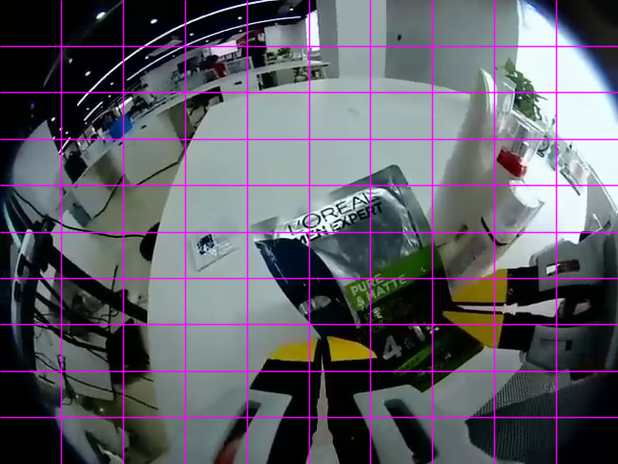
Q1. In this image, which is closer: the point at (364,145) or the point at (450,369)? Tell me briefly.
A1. The point at (450,369).

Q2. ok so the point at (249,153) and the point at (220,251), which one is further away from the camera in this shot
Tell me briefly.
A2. The point at (249,153) is the farther one.

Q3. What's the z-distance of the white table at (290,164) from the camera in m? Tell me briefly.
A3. Depth: 0.305 m.

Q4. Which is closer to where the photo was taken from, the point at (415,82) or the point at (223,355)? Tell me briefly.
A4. The point at (223,355), I think.

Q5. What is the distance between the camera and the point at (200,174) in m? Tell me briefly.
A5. I'd estimate 0.326 m.

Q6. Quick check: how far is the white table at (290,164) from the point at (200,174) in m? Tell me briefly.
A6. About 0.182 m.

